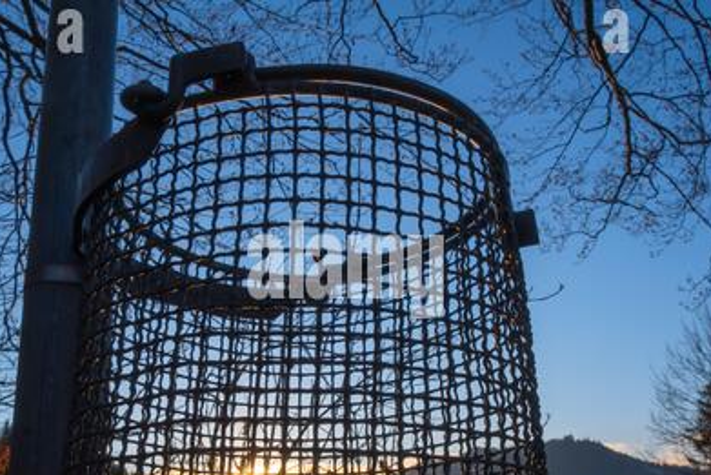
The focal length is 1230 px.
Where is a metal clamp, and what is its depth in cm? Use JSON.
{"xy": [188, 75], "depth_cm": 90.5}
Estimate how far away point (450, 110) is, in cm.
91.2
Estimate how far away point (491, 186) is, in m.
0.915
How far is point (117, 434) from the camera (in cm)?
90.5
